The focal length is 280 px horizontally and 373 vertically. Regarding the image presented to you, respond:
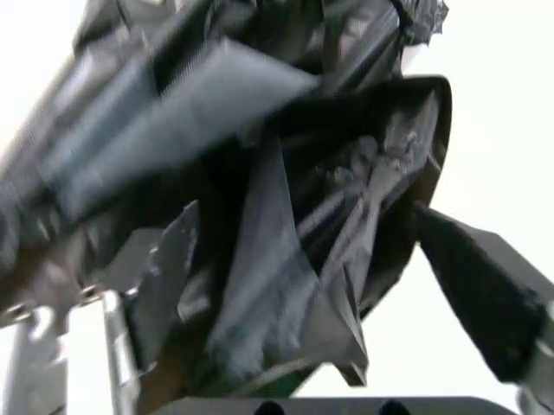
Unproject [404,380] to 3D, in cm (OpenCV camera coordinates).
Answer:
(15.2, 14.9, 32.4)

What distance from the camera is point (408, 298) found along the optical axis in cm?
31.5

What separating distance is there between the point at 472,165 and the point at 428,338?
15.1 cm

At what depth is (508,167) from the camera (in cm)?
29.5

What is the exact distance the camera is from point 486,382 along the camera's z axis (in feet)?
1.05

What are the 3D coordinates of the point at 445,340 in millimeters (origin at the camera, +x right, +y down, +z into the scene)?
(195, 111, 317)

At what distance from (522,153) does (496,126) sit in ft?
0.12

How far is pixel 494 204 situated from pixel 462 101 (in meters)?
0.09

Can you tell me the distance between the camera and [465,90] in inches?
11.43

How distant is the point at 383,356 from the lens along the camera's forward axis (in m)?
0.32

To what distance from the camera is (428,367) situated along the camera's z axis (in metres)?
0.32

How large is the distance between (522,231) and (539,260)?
31 mm

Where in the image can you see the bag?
(260, 215)

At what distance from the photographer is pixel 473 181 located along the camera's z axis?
29.8cm

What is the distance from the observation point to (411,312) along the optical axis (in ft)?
1.04
